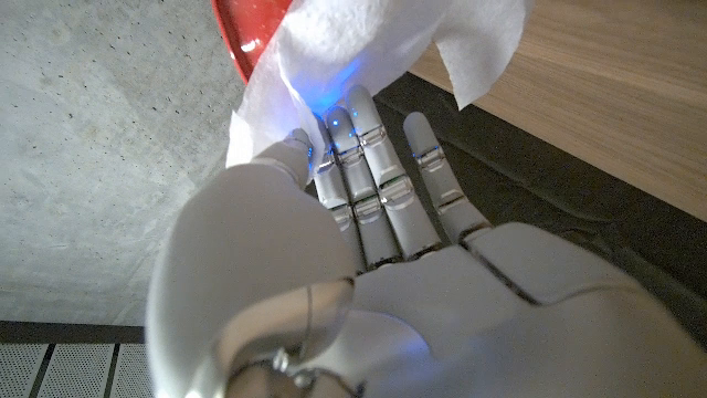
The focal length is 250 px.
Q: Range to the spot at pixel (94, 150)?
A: Maybe 0.722 meters.
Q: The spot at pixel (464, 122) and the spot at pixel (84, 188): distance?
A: About 1.104 meters apart.
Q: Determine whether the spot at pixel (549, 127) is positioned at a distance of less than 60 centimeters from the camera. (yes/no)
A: yes
